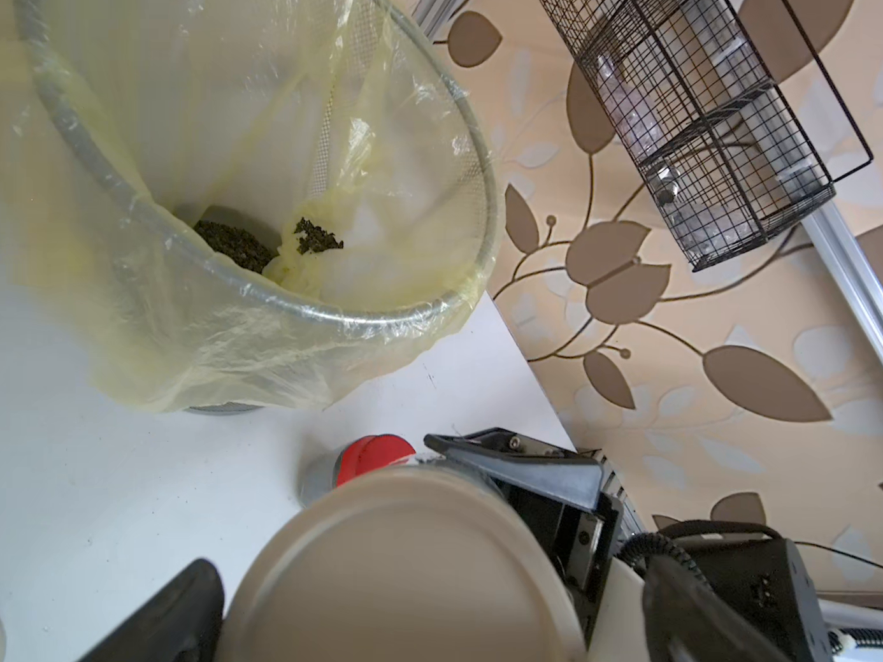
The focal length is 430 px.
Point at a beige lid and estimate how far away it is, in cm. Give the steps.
Location: (402, 612)
Edges: (235, 595), (567, 595)
Size in pixels = 567 - 235 = 332 px
Actual size ≈ 6.6 cm
Depth = focal length × actual size / size in pixels = 430 × 6.6 / 332 = 8.5 cm
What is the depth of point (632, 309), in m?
0.650
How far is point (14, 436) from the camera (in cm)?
32.3
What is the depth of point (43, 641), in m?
0.296
